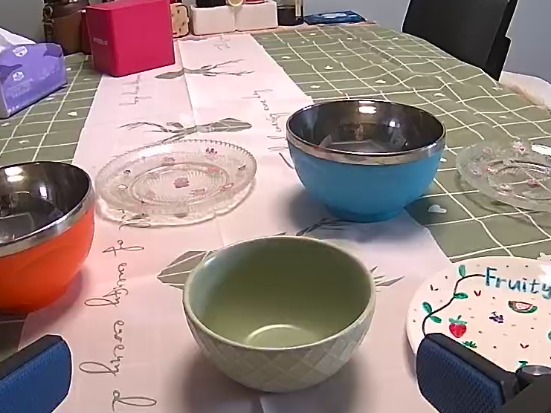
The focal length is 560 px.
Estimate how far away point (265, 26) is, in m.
1.20
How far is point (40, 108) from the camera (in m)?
0.79
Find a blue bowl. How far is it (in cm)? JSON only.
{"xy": [363, 157], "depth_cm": 38.6}
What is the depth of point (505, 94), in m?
0.71
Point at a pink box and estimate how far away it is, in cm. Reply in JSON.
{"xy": [129, 32], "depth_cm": 88.8}
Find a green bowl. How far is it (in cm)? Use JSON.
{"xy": [279, 310], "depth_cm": 32.4}
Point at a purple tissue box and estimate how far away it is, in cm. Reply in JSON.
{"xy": [10, 75], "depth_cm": 75.3}
